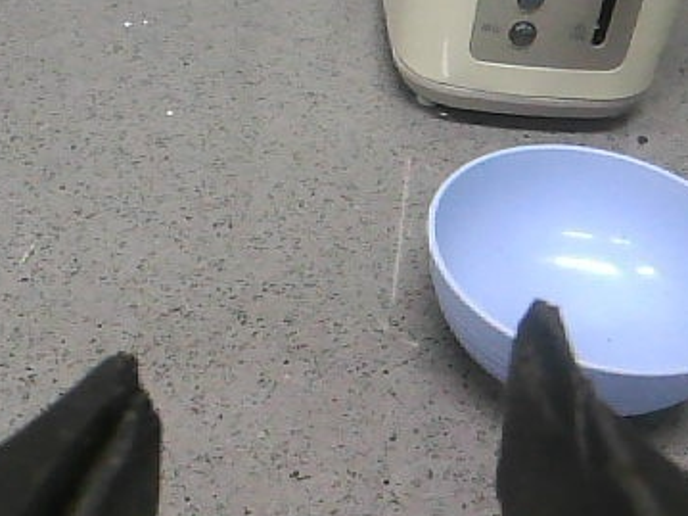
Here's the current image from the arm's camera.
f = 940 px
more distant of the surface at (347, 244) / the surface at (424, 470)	the surface at (347, 244)
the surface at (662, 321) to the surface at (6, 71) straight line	373 millimeters
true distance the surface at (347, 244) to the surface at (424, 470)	127 millimeters
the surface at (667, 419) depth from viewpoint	378 millimeters
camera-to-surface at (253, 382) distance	373 millimeters
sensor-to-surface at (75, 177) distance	460 millimeters
